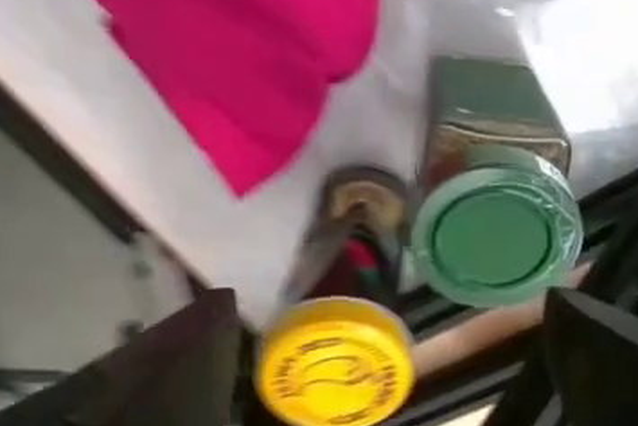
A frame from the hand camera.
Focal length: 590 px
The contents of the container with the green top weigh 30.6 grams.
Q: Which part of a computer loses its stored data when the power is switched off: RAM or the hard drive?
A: RAM
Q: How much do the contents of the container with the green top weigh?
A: 30.6 grams
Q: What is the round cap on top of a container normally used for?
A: Sealing the container
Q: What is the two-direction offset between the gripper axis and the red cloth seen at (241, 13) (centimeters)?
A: Move the gripper 4.1 centimetres to the left and 5.0 centimetres up.
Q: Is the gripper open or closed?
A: Open
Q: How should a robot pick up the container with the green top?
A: Grip it gently but firmly around its sides and keep it upright.
